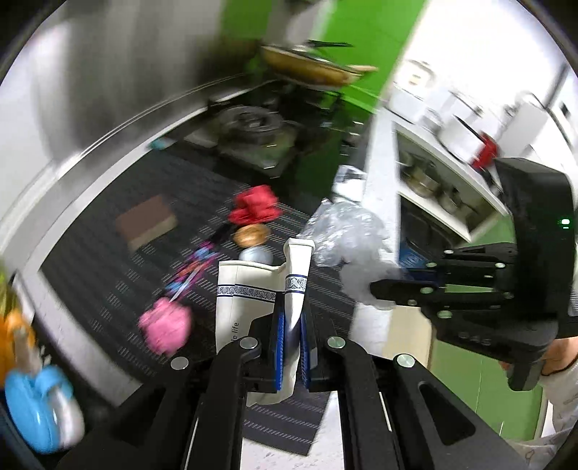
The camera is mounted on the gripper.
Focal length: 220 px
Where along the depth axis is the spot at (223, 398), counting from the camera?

4.8 centimetres

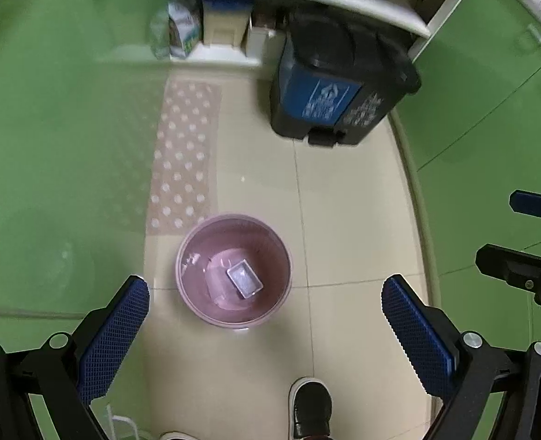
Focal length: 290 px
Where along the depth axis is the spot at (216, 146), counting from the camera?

89.1 centimetres

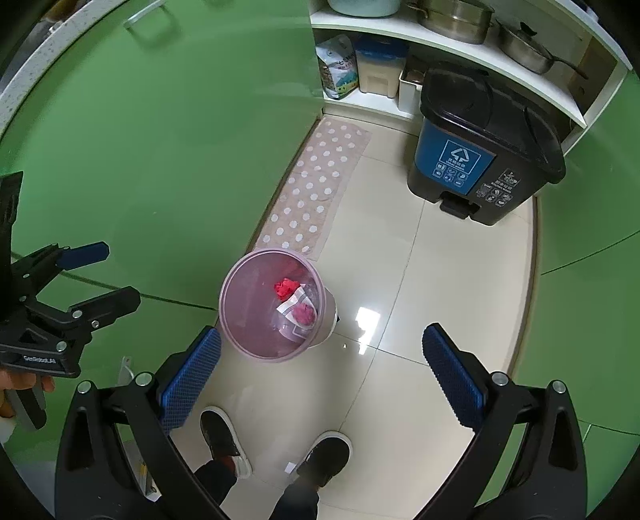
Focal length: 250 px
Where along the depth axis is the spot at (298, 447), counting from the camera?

59.0 centimetres

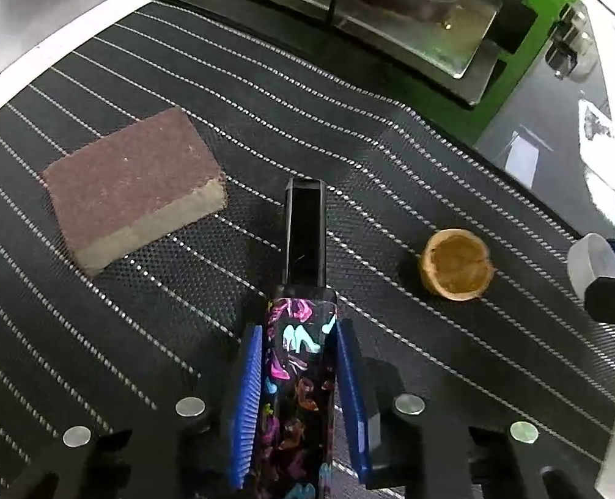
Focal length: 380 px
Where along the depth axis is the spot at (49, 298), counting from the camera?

13.6 centimetres

